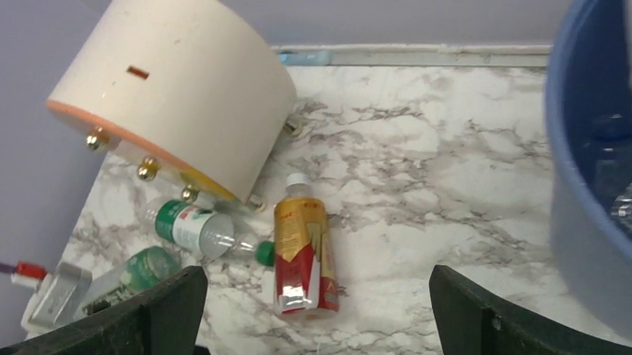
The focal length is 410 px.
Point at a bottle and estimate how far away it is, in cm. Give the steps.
Location: (203, 230)
Opposite edges: (203, 256), (216, 211)
Size in the image = √((216 - 203)² + (256 - 211)²) = 47 px
Actual size ≈ 6.2 cm
Depth = focal length × actual size / size in the image = 410 × 6.2 / 47 = 54.1 cm
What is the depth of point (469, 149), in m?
0.493
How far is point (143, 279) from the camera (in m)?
0.549
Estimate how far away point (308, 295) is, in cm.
43.9
